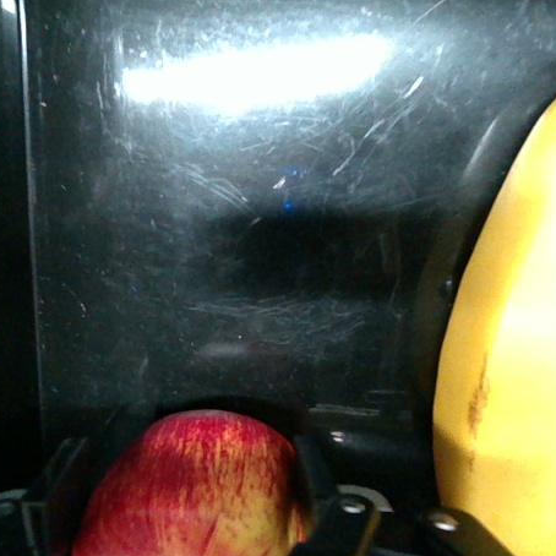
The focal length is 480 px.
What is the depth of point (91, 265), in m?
0.173
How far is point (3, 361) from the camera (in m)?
0.165
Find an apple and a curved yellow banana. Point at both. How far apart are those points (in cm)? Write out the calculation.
Apple: pixel (197, 494), depth ≈ 12.7 cm
Curved yellow banana: pixel (524, 364), depth ≈ 12.3 cm
Gap in the image plane ≈ 9.3 cm
Depth gap = 12.7 - 12.3 = 0.4 cm
Distance = √(gap in the image plane² + depth gap²) = √(9.3² + 0.4²) = 9.3 cm
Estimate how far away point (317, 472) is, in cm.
13.0
